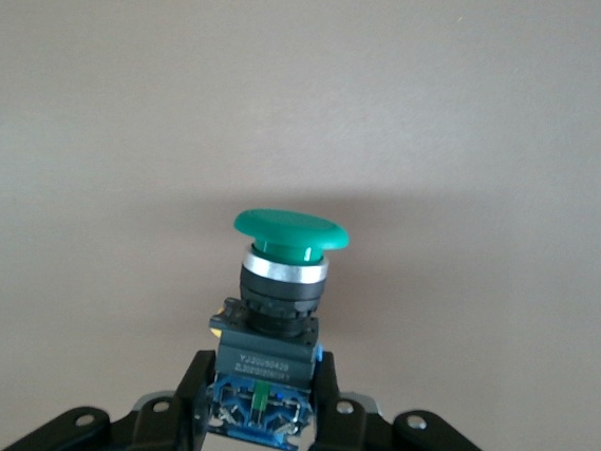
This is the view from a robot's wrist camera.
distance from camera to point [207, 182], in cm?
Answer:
32.1 centimetres
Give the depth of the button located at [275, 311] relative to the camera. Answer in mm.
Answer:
137 millimetres
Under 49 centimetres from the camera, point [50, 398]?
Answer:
yep
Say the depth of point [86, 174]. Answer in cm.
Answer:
33.0 centimetres
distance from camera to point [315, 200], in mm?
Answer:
316 millimetres
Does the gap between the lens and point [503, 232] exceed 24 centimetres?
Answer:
yep
